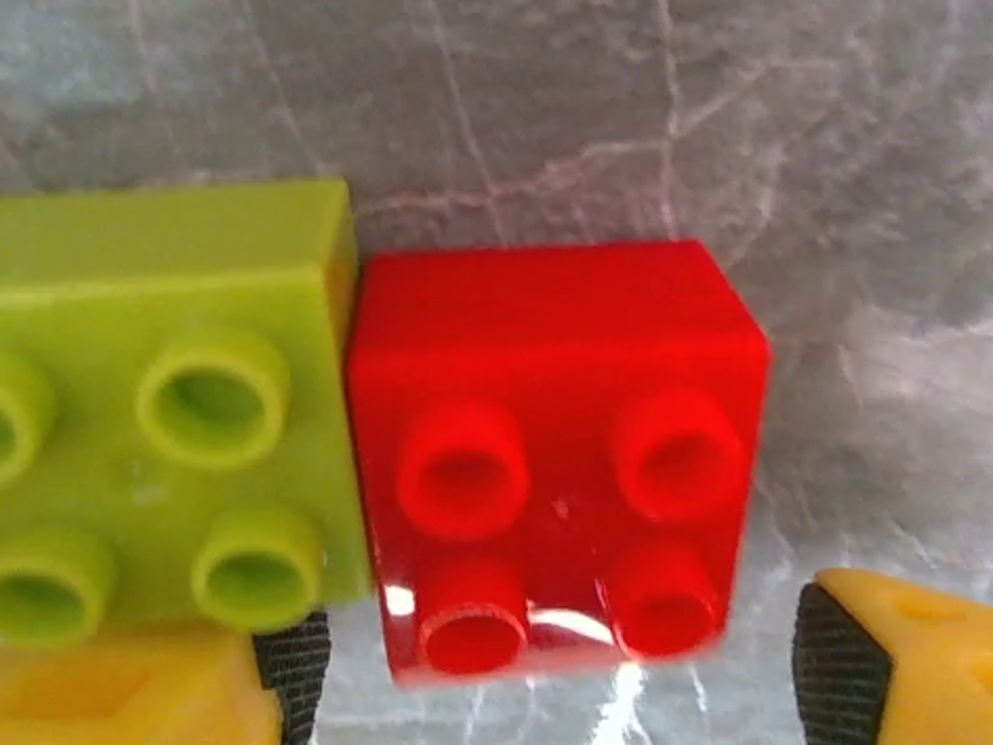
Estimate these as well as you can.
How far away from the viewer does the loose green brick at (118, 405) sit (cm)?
It's roughly 5.8 cm from the lens.
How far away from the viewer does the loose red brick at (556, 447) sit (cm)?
It's roughly 6.5 cm from the lens.
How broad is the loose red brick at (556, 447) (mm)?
Somewhere near 32 mm.
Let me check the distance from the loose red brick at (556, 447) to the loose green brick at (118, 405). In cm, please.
Looks like 3.2 cm.
